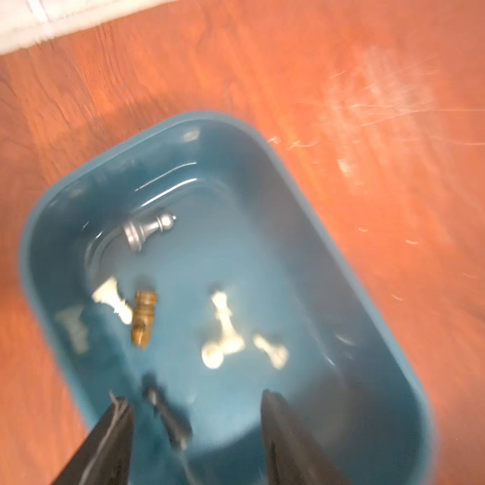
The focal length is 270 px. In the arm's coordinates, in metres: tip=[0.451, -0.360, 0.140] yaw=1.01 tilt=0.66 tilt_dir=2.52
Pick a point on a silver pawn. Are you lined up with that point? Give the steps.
Silver pawn: at (147, 228)
Spot straight below the gripper: (195, 343)
Gap right in the image ≈ -0.040 m
Gap up in the image ≈ 0.086 m
Image right, in the arm's axes = (cos(yaw), sin(yaw)) = (cos(1.01), sin(1.01)) = (0.532, 0.847)
Image up, in the arm's axes = (-sin(yaw), cos(yaw)) = (-0.847, 0.532)
Move = gap right × image right + gap up × image up = -0.040 × (0.532, 0.847) + 0.086 × (-0.847, 0.532) = (-0.094, 0.012) m
Goal = tip + move = (0.451, -0.360) + (-0.094, 0.012) = (0.357, -0.348) m
Distance to move = √((-0.094)² + 0.012²) = 0.095 m
Lined up (within 0.02 m)? 0.095 ≥ 0.02, so no
